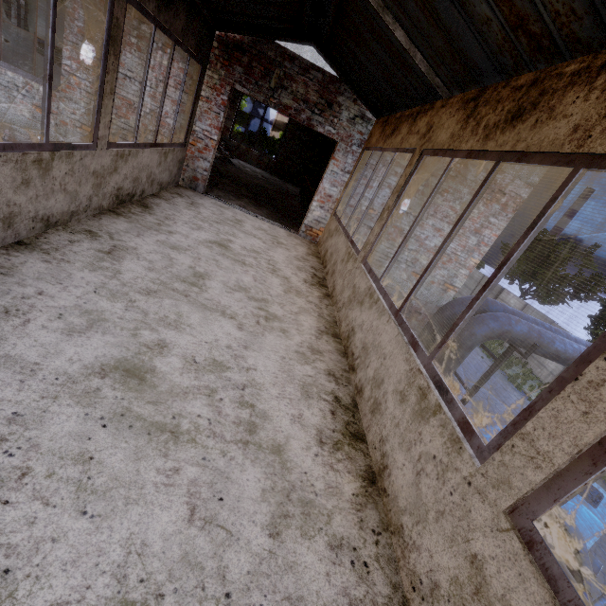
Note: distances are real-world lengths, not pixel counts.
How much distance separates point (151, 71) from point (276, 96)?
2422mm

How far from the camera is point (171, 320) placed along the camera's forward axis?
2.77 m

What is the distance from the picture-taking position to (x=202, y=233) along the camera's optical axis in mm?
4887

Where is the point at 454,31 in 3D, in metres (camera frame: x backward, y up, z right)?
(-2.53, 2.26, 1.27)

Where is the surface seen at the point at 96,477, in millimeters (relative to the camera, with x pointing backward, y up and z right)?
(-1515, -873, -1034)

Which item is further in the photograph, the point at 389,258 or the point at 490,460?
the point at 389,258

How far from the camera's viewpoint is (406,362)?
7.84ft

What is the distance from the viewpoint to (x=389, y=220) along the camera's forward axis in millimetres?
3852

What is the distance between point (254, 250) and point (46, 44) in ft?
10.8

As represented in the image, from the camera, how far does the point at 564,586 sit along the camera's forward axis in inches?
42.8

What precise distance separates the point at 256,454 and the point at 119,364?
1.14m

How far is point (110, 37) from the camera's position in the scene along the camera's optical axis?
301 centimetres

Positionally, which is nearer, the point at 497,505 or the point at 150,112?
the point at 497,505

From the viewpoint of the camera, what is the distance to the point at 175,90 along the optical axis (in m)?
6.00

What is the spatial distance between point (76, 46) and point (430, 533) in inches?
335

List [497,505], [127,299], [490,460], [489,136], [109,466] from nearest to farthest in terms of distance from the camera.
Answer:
[497,505] → [490,460] → [109,466] → [489,136] → [127,299]

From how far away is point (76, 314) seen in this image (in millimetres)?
2350

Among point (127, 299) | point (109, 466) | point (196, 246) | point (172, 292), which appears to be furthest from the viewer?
point (196, 246)

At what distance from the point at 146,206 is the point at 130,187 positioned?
0.36 meters

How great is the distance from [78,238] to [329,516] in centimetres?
356

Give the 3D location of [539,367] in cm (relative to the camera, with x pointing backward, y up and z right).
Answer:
(-2144, -459, 1671)

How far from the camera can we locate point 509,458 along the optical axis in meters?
1.40

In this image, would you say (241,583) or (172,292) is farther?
(172,292)
